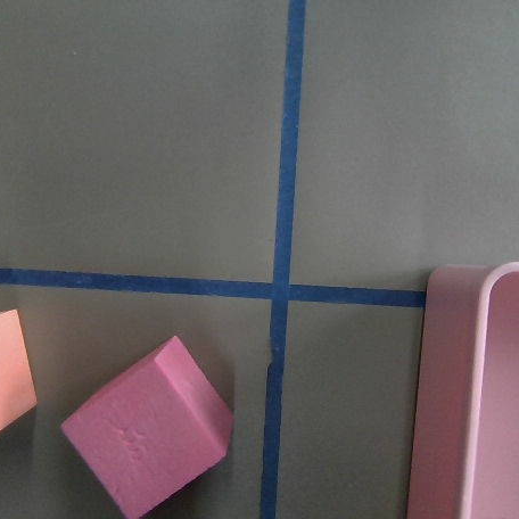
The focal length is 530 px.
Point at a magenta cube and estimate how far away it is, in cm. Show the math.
Location: (153, 430)
Opposite edges: (94, 471), (212, 387)
Size in pixels = √((212 − 94)² + (471 − 387)²) = 145 px
Physical size ≈ 7.5 cm
Depth = focal length × physical size ÷ size in pixels = 530 × 7.5 ÷ 145 = 27.4 cm
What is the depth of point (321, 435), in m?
0.31
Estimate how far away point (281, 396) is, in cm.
31.4
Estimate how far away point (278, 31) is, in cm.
30.5
